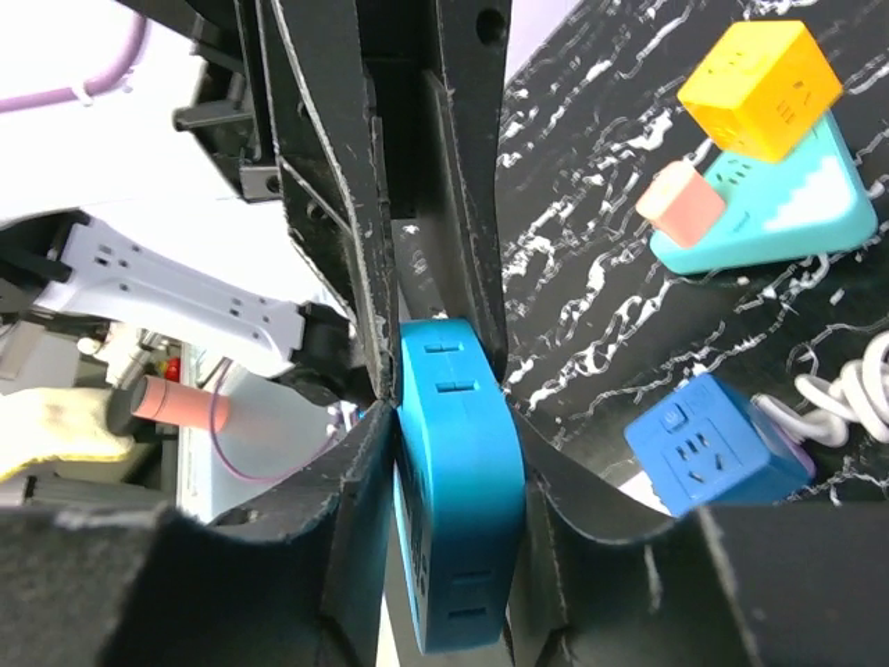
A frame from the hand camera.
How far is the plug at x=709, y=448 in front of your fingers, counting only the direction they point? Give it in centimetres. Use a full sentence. The remaining forward travel before the fingers are even with the plug at x=709, y=448 is 5.3 cm.
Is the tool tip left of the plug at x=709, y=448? yep
